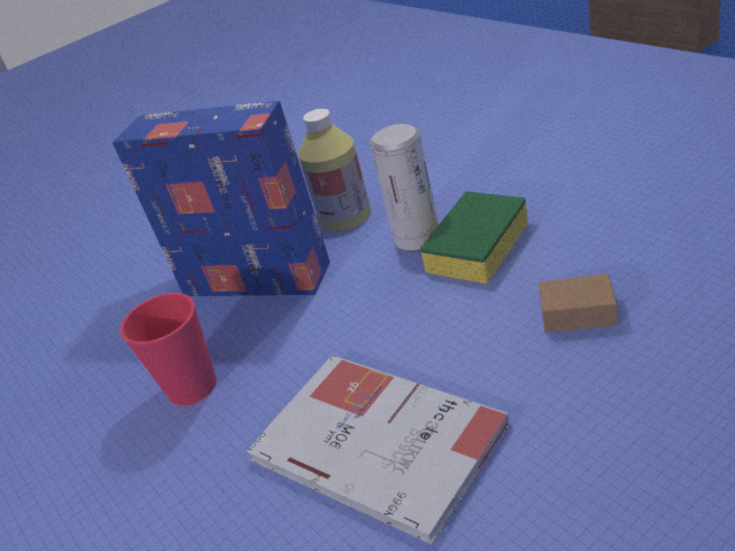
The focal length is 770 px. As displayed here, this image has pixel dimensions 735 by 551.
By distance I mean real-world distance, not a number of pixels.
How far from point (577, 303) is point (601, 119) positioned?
0.40 metres

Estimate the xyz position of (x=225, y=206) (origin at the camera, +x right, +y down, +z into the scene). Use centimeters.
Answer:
(-14.4, -7.1, 78.5)

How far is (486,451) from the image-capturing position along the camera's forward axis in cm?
61.2

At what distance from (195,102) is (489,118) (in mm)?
565

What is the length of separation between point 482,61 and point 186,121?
2.020 ft

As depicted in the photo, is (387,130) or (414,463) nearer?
(414,463)

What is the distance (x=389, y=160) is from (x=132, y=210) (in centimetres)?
46.6

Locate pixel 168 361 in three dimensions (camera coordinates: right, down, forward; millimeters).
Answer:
(-179, 77, 694)

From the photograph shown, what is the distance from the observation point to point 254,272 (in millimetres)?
834

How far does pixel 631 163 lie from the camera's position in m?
0.90

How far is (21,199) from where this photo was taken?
47.36 inches

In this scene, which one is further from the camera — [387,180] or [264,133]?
[387,180]

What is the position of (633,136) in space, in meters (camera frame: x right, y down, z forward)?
(0.326, -0.171, 0.947)

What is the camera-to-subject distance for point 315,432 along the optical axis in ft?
2.16

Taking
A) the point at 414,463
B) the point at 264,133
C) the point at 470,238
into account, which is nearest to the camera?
the point at 414,463

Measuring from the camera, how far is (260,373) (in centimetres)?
75.1

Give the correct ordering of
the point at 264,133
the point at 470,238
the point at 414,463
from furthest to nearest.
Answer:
the point at 470,238 > the point at 264,133 > the point at 414,463

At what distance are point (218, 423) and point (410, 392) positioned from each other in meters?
0.18

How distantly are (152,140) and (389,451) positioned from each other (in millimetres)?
381

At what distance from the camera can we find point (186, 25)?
5.773 feet

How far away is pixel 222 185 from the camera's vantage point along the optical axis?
0.77 meters

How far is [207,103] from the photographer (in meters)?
1.35
